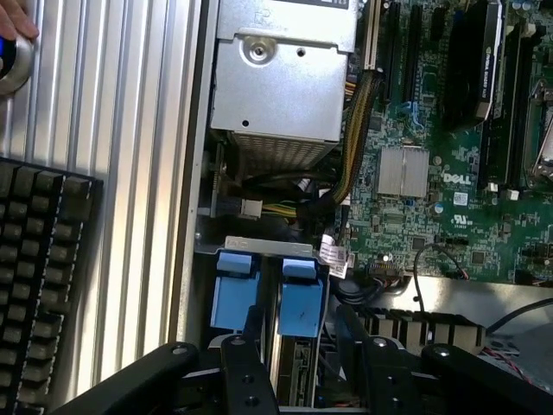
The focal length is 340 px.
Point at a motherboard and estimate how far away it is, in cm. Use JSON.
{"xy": [480, 207], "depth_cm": 31.6}
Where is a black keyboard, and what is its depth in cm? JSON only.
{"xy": [48, 205], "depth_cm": 29.1}
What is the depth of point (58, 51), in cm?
32.5
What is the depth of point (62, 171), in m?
0.305
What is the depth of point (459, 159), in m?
0.315
